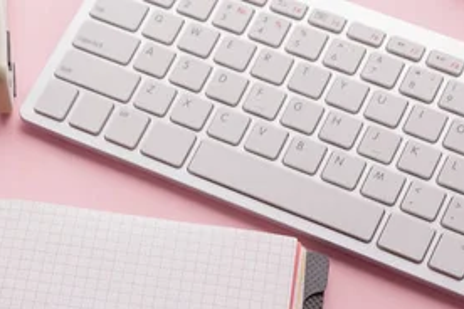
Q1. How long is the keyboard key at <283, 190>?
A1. 3.6 inches

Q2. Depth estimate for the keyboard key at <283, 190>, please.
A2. 26.7 inches

